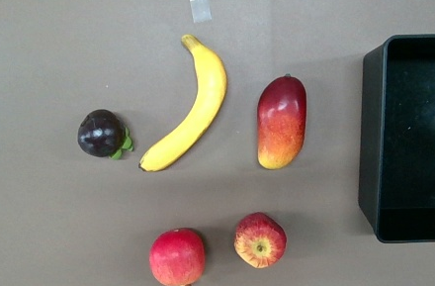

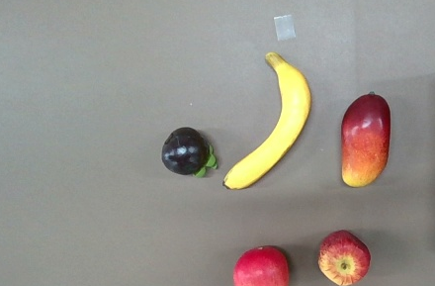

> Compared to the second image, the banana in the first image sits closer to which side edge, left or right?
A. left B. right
A.
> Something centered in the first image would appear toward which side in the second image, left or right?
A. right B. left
A.
